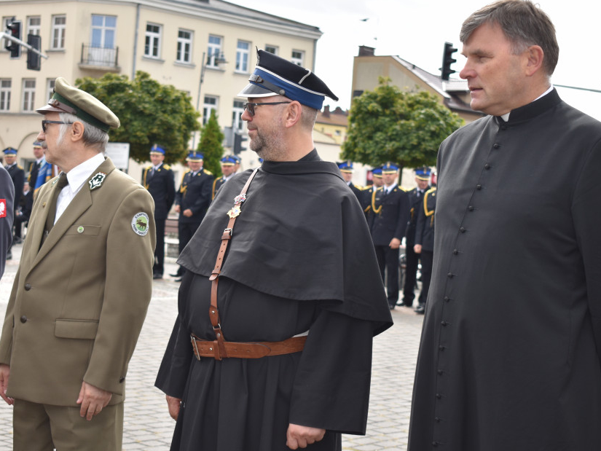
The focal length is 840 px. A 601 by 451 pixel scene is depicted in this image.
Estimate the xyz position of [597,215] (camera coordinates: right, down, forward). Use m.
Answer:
(0.97, -0.03, 2.76)

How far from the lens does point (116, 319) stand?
3.65m

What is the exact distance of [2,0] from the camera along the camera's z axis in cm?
4759

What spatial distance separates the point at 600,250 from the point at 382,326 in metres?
0.91

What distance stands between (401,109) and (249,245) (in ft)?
130

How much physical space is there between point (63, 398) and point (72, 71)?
45065 millimetres

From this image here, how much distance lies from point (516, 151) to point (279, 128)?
97 cm

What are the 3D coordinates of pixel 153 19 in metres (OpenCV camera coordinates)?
(-8.42, -11.80, 47.74)

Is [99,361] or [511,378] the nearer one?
[511,378]

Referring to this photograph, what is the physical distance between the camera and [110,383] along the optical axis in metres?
3.64

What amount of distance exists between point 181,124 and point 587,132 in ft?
126

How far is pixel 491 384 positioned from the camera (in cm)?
285

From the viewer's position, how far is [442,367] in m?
3.01

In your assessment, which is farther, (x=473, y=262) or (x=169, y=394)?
(x=169, y=394)

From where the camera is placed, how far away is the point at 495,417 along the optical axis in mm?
2835

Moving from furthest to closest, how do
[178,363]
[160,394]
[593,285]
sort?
[160,394], [178,363], [593,285]

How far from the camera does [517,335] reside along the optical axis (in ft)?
9.29

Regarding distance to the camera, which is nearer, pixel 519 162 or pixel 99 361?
pixel 519 162

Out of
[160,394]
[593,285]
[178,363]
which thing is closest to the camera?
[593,285]

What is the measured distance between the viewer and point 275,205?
335 cm

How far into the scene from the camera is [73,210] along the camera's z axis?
12.6 feet

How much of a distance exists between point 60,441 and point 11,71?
47.9 meters

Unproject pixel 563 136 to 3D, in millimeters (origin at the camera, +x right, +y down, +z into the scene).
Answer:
(912, -308, 2920)
